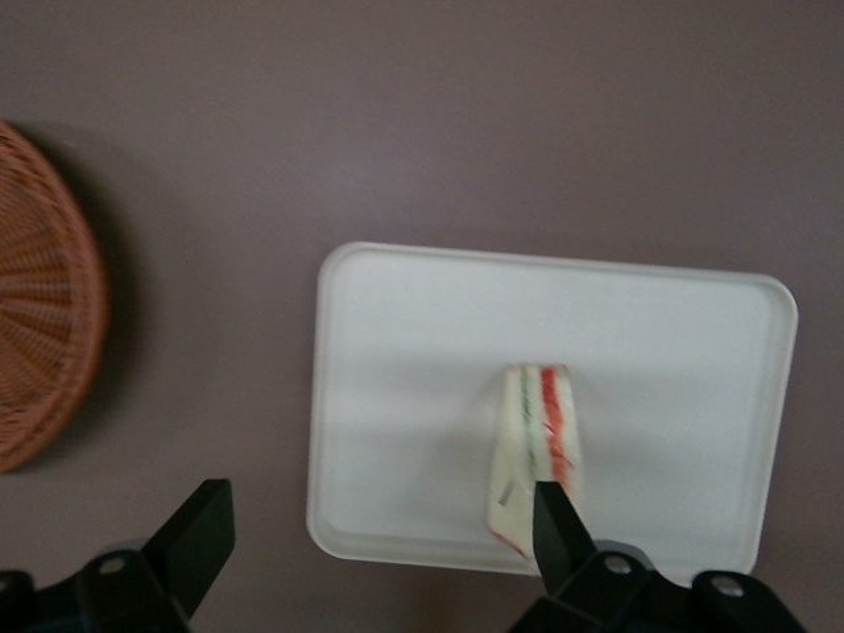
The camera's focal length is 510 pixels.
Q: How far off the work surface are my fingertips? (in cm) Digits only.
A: 25.9
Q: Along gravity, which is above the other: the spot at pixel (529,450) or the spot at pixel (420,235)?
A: spot at pixel (529,450)
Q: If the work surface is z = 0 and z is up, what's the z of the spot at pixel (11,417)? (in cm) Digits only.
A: 2.2
